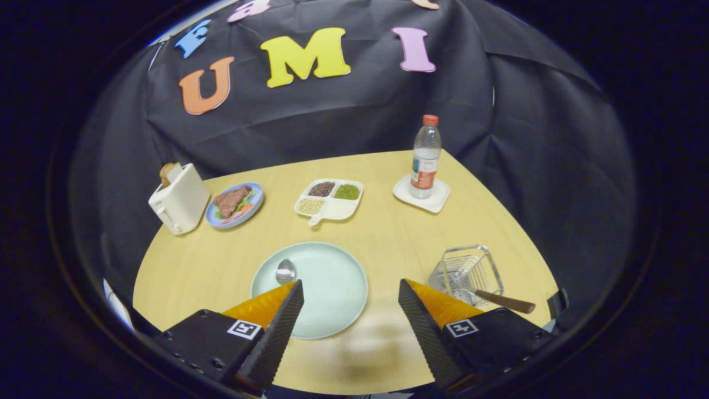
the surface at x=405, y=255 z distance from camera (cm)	32.3
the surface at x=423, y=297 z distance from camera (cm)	10.2
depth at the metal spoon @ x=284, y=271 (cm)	29.7
